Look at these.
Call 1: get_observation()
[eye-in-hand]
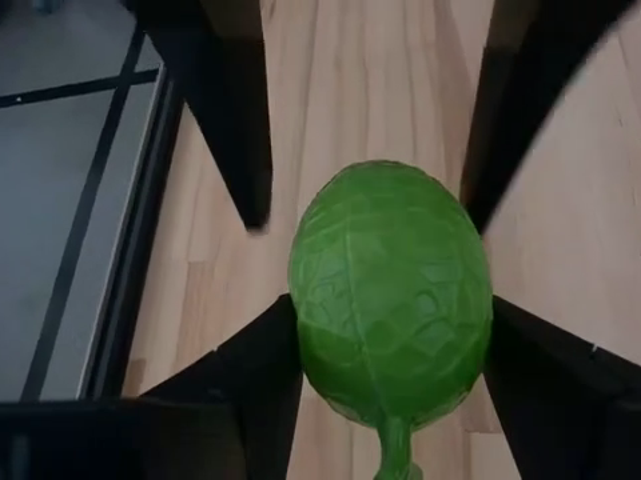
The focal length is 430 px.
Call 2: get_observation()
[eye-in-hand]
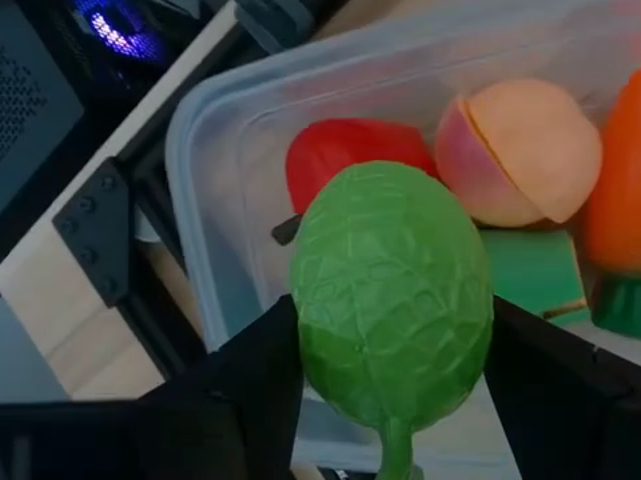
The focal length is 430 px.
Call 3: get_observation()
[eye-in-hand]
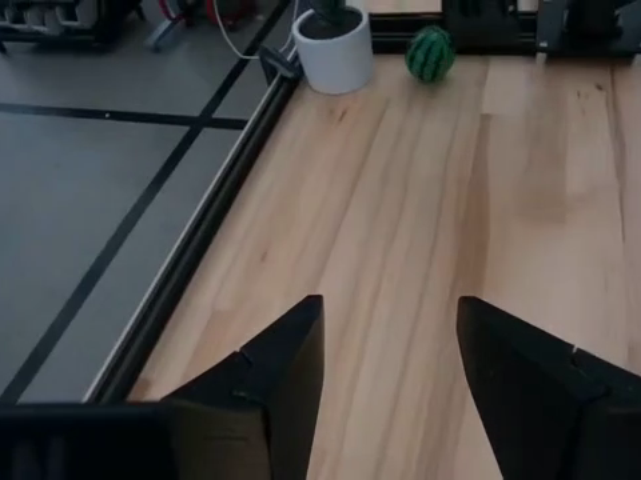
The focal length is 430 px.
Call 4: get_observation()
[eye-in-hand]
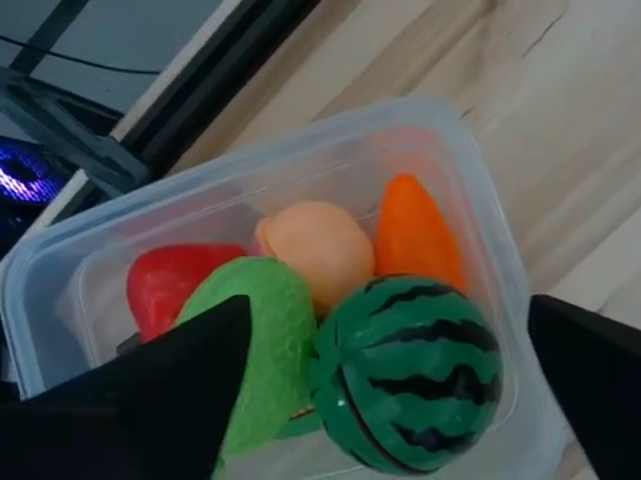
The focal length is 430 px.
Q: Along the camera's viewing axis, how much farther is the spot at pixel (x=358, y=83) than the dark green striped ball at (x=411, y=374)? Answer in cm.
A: 9.9 cm
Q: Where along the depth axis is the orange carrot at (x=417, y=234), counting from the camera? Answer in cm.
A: 17.7 cm
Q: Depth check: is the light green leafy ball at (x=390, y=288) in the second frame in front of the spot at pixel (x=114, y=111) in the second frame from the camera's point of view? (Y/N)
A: Y
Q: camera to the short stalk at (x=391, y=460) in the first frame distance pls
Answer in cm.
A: 7.3 cm
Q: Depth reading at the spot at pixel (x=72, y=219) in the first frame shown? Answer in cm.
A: 164.0 cm
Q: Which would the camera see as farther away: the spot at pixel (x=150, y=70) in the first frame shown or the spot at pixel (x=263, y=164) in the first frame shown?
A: the spot at pixel (x=150, y=70) in the first frame shown
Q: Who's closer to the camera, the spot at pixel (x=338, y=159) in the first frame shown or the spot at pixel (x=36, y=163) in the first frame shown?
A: the spot at pixel (x=338, y=159) in the first frame shown
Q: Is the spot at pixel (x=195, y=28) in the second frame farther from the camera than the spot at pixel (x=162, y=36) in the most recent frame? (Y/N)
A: N
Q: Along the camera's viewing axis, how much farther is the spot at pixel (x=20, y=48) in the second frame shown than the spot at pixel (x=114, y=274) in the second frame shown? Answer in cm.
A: 25.3 cm
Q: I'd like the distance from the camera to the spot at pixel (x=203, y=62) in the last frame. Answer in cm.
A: 21.5 cm
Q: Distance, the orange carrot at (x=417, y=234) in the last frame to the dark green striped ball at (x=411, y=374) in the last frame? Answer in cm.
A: 7.4 cm
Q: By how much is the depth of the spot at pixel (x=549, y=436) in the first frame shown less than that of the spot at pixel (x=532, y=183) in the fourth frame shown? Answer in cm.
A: 12.4 cm
